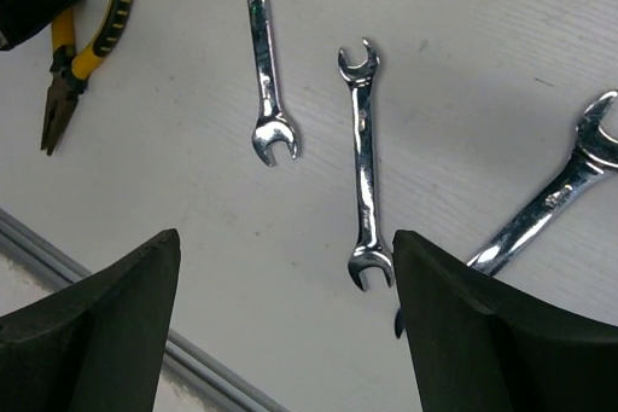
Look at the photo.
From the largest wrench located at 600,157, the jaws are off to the left as seen in the photo.
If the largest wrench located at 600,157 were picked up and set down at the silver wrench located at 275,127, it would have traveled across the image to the left.
